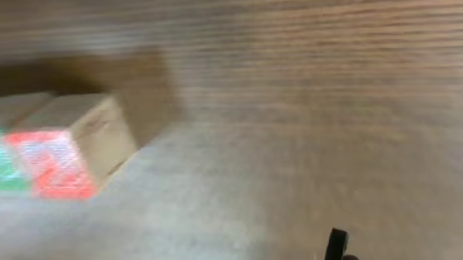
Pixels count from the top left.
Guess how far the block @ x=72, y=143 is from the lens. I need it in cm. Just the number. 14.4
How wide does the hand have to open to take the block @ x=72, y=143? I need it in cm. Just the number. 4.1
